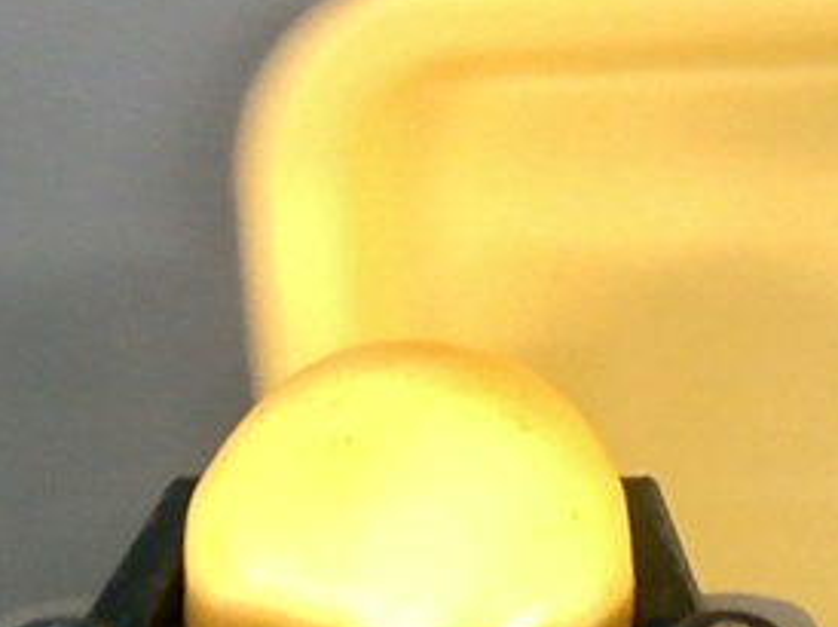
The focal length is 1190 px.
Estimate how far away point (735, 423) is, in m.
0.25
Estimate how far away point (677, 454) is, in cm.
25.0
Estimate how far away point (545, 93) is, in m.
0.23
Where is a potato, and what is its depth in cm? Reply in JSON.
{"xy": [405, 573], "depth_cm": 12.4}
